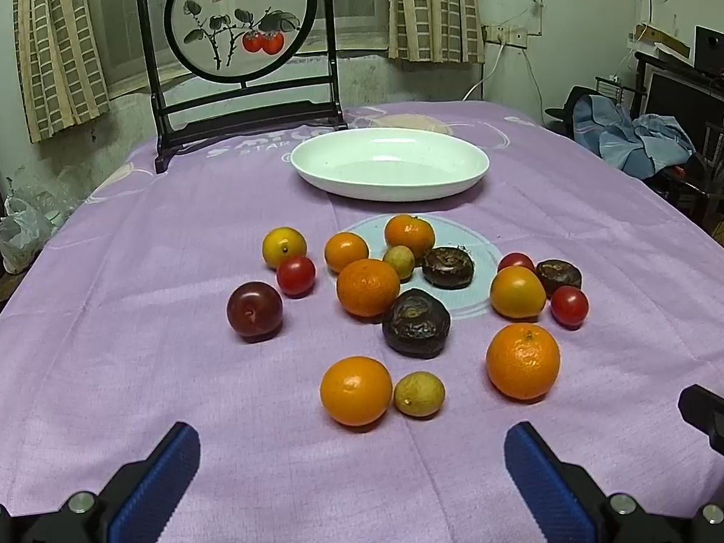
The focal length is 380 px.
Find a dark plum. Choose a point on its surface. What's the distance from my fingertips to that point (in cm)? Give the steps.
Where the fingertips would meet: at (349, 414), depth: about 13.1 cm
Dark plum: at (254, 310), depth: about 23.7 cm
Forward = object depth - fingertip depth = 23.7 - 13.1 = 10.6 cm
Right of the fingertips: about -6.1 cm
Down from the fingertips: about -3.9 cm
Total distance = sqrt(forward^2 + right^2 + down^2) = sqrt(10.6^2 + (-6.1)^2 + (-3.9)^2) = 12.8 cm
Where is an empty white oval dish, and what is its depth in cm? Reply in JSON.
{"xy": [390, 165], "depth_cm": 47.5}
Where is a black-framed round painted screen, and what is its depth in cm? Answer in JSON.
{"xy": [242, 31], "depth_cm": 50.0}
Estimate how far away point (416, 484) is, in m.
0.165
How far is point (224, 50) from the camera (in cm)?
52.7
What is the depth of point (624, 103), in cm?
107.5
